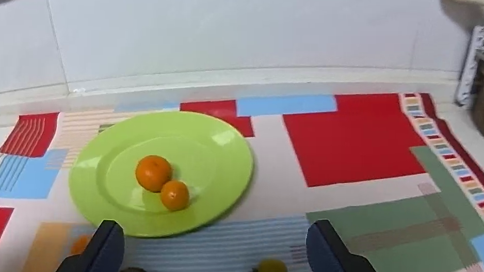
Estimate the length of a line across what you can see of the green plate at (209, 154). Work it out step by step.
Actual size ≈ 21.4 cm
Edges: (69, 186), (253, 163)
Size in pixels = sqrt((253 - 69)^2 + (186 - 163)^2) = 185 px
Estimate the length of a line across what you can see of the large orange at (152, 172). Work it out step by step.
Actual size ≈ 3.9 cm
Edges: (141, 186), (164, 158)
Size in pixels = sqrt((164 - 141)^2 + (186 - 158)^2) = 36 px
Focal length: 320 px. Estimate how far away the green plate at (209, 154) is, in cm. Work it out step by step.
Distance = focal length * actual size / size in pixels = 320 * 21.4 / 185 = 37.0 cm
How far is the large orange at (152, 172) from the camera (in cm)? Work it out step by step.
Distance = focal length * actual size / size in pixels = 320 * 3.9 / 36 = 34.7 cm
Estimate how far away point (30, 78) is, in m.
0.466
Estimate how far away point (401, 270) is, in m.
0.246
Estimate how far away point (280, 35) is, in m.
0.445
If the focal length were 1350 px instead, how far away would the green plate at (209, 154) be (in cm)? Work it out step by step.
Distance = focal length * actual size / size in pixels = 1350 * 21.4 / 185 = 156.2 cm
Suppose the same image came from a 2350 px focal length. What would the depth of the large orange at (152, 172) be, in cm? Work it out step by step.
Distance = focal length * actual size / size in pixels = 2350 * 3.9 / 36 = 254.6 cm
